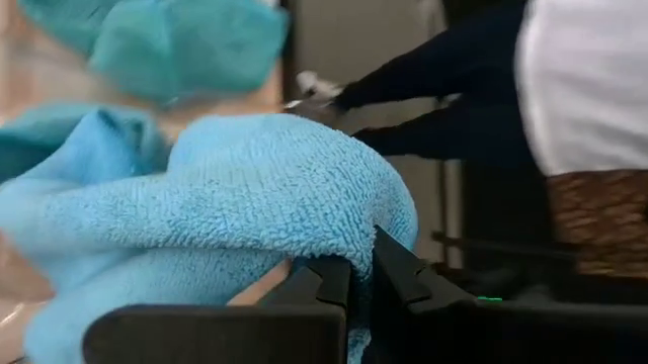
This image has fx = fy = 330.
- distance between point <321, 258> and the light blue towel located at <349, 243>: 1 cm
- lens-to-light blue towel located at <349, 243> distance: 8 cm
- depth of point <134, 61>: 27 cm
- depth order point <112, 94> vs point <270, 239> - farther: point <112, 94>
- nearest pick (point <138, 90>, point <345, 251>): point <345, 251>
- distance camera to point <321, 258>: 8 cm
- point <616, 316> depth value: 4 cm
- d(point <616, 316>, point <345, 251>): 5 cm
